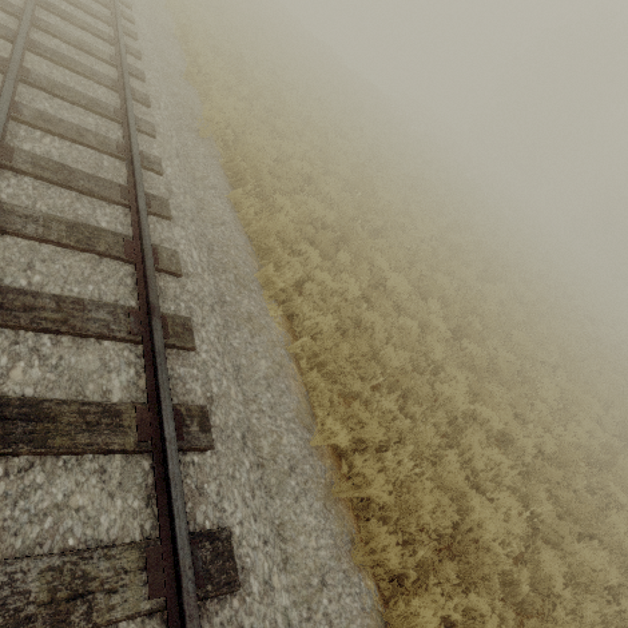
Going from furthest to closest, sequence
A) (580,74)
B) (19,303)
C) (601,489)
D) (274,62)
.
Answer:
(580,74), (274,62), (601,489), (19,303)

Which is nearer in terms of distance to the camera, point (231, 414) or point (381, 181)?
point (231, 414)

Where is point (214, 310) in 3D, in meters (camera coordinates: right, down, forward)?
(-1.21, -0.05, 5.12)

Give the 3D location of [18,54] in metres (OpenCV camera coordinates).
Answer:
(-4.08, -3.58, 5.62)

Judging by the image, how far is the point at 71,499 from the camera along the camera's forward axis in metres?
2.88

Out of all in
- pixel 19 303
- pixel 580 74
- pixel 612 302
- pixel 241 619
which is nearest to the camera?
pixel 241 619

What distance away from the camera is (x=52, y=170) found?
4793mm

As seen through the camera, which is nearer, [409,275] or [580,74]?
[409,275]

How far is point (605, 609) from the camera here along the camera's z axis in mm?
6623

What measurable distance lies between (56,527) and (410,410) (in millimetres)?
5281

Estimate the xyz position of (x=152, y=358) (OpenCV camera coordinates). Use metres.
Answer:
(-1.49, 0.41, 3.90)

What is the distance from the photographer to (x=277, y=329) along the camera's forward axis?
19.5 ft

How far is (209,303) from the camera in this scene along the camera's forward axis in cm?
511

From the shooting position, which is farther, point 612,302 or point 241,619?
point 612,302

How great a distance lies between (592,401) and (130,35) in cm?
1492

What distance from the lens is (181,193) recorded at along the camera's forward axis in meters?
6.31

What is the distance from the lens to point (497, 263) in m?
16.7

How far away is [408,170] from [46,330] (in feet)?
62.5

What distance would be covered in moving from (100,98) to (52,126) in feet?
5.60

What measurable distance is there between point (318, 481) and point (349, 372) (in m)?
2.50

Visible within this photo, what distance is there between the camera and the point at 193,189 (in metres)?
6.85
